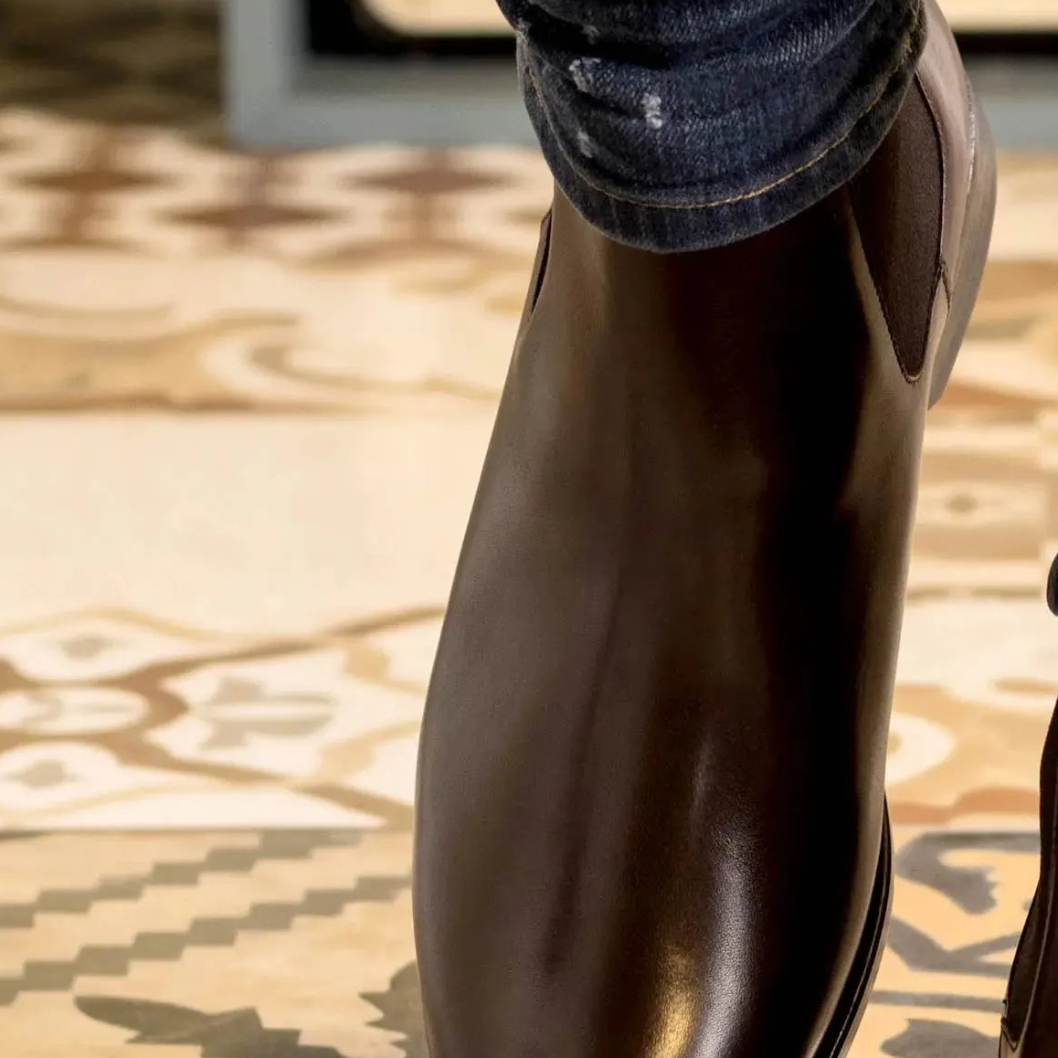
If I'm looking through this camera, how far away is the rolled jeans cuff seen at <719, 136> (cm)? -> 101.1
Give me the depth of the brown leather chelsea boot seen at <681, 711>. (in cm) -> 108.3
